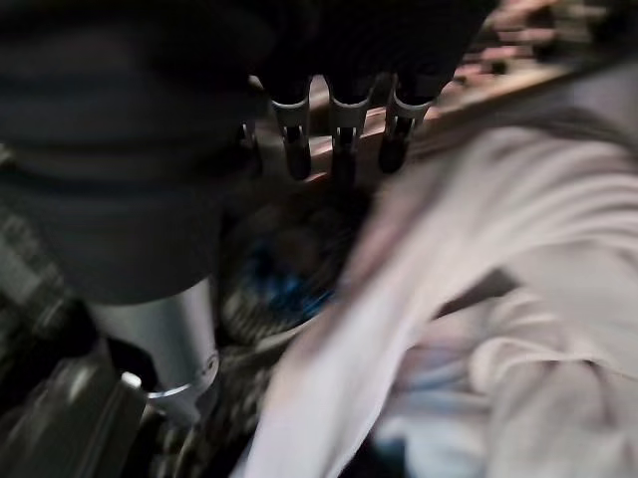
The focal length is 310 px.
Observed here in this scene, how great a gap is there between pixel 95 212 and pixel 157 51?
3.3 cm

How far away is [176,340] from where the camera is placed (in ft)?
0.319

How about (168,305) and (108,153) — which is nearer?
(108,153)

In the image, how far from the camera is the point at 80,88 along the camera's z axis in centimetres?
4.6

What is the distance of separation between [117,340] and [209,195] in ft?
0.190

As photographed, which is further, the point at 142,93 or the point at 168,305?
the point at 168,305

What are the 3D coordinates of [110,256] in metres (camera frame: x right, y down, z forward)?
(-0.045, 0.000, 0.073)

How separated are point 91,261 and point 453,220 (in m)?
0.134

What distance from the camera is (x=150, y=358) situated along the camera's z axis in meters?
0.100

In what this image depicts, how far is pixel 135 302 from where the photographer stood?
8.5 centimetres

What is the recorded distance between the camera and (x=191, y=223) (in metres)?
0.073

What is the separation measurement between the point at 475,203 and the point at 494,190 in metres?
0.011

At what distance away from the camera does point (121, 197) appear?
2.40 inches

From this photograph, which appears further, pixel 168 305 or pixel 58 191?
pixel 168 305

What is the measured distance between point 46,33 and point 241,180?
3.8cm

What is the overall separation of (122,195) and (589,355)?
7.40 inches

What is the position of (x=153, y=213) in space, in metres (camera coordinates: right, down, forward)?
(-0.032, -0.009, 0.066)

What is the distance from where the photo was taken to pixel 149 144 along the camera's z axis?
5.6cm

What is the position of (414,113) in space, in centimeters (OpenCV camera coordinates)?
(4.0, -5.2, 11.5)

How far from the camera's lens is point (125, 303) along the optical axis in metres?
0.085

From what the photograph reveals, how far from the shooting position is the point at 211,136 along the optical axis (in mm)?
60
